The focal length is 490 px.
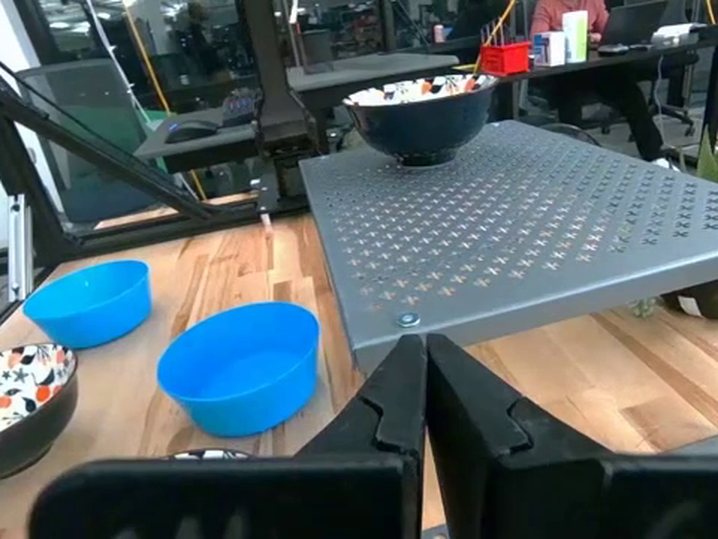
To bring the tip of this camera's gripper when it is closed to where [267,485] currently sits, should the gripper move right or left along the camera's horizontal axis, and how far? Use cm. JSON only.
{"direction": "left", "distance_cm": 2.2}

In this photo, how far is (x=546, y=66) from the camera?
2.463 meters

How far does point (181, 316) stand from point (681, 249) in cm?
46.3

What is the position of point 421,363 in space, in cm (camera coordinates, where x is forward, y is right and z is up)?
(8.8, 1.1, -1.7)

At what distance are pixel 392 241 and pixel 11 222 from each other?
645 millimetres

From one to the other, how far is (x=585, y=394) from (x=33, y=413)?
37.1 cm

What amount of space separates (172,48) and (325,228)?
136.90 inches

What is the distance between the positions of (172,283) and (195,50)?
124.13 inches

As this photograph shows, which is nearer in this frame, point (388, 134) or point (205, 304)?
point (388, 134)

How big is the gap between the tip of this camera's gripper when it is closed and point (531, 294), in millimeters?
104

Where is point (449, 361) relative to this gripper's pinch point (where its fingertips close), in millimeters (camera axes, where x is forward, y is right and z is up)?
(-20, 2, 3)

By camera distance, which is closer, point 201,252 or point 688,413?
point 688,413

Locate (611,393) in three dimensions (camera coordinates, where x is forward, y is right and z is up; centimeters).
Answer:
(32.3, 17.1, -8.4)

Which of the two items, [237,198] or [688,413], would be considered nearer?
[688,413]

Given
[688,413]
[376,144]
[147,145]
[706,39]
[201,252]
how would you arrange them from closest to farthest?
[688,413], [376,144], [201,252], [147,145], [706,39]

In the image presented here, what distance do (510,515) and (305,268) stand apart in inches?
21.15

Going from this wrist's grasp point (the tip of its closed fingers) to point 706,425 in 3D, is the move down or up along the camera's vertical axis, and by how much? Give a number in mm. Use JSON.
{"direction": "down", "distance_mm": 76}

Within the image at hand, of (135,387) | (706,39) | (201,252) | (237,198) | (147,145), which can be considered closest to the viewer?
(135,387)

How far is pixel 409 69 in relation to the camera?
1188mm

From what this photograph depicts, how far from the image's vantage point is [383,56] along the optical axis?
62.76 inches

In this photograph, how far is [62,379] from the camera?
1.238ft

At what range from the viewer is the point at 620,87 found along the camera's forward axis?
9.527ft

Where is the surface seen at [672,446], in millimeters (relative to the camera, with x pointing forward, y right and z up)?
(277, 184, -104)

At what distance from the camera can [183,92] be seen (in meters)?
3.354

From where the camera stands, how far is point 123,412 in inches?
15.67

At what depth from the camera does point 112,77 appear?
6.780ft

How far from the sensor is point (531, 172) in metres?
0.329
